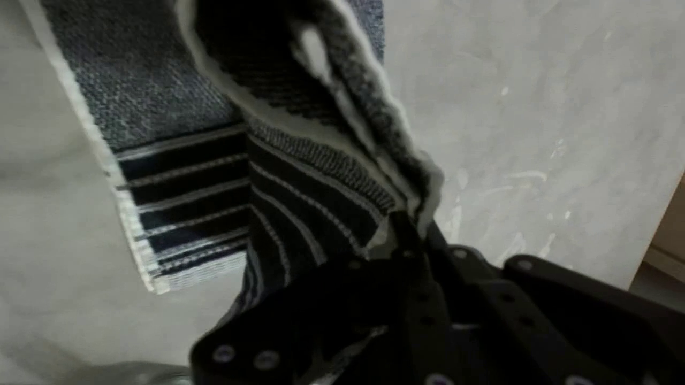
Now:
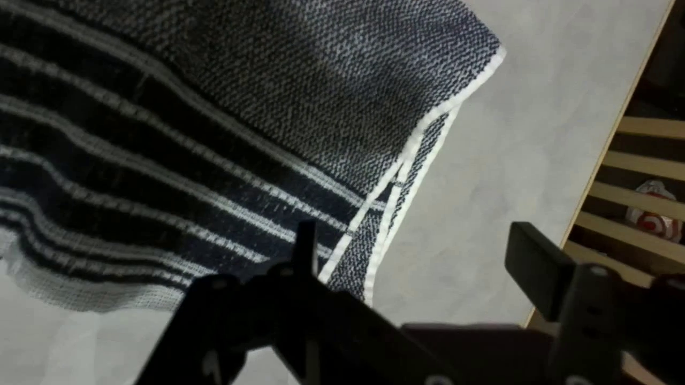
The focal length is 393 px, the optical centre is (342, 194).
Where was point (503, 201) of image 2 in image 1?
[652, 136]
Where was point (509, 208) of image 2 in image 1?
[657, 139]
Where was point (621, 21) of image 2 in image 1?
out of view
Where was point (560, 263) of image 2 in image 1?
on the gripper
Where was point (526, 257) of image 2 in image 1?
on the gripper
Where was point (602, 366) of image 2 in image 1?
on the gripper
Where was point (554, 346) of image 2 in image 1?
on the gripper
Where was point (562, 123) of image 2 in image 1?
out of view
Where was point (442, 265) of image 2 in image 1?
[611, 189]
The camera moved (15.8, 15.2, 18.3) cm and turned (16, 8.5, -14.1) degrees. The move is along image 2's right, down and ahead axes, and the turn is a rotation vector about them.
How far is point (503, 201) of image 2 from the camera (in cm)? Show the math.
In image 1: (652, 136)
Lens distortion: small
Corrected for the turn = (652, 136) rotated by (-16, -8.5, 14.1) degrees = (564, 311)
Disparity in y = 311 - 201 = 110 px
Pixels from centre = 311 - 194 = 117 px
Depth = (focal length * move down - pixels from centre * move ahead) / disparity = (393 * 15.2 - 117 * 18.3) / 110 = (5973.6 - 2141.1) / 110 = 3832.5 / 110 = 34.8 cm
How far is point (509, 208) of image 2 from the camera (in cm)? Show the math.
In image 1: (657, 139)
Lens distortion: small
Corrected for the turn = (657, 139) rotated by (-16, -8.5, 14.1) degrees = (568, 315)
Disparity in y = 315 - 208 = 107 px
Pixels from centre = 315 - 194 = 121 px
Depth = (focal length * move down - pixels from centre * move ahead) / disparity = (393 * 15.2 - 121 * 18.3) / 107 = (5973.6 - 2214.3) / 107 = 3759.3 / 107 = 35.1 cm
